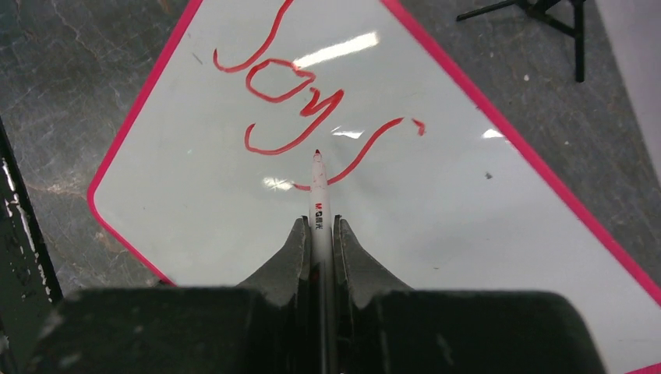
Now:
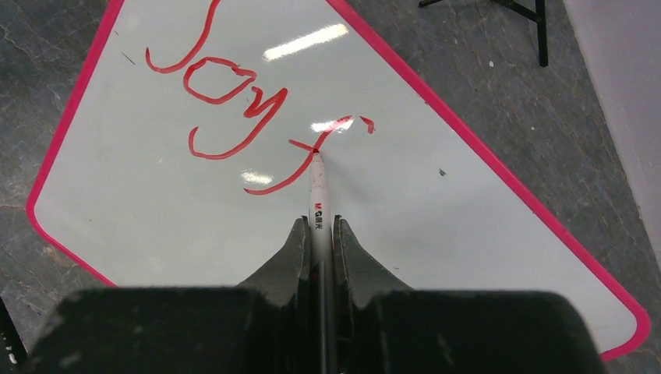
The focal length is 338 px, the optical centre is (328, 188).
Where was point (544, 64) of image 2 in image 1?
[580, 80]
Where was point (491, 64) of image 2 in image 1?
[526, 78]
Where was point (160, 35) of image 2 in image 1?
[229, 38]
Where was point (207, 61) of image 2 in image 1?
[270, 62]
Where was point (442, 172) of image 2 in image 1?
[488, 175]
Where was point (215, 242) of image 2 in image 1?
[260, 234]
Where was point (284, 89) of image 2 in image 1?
[341, 91]
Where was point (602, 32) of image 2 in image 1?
[642, 49]
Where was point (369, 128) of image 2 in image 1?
[419, 131]
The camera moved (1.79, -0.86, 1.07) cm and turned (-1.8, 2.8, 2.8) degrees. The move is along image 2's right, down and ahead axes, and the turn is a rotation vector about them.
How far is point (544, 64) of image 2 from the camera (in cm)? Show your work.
Match in image 1: (580, 80)
Lens distortion: small
With the camera's turn undone = (580, 80) rotated by (1.8, -2.8, -2.8) degrees = (552, 61)
Disparity in x = 552 − 544 = 8 px, too small to triangulate
Estimated depth ≈ 43.3 cm
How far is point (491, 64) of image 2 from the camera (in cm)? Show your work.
Match in image 1: (526, 78)
Lens distortion: small
With the camera's turn undone = (526, 78) rotated by (1.8, -2.8, -2.8) degrees = (501, 60)
Disparity in x = 501 − 491 = 10 px
Pixels from centre = 501 − 328 = 173 px
Depth = (focal length × move right − pixels from centre × move ahead) ÷ disparity = (338 × 1.79 − 173 × 1.07) ÷ 10 = (605.02 − 185.11) ÷ 10 = 419.91 ÷ 10 = 42.0 cm
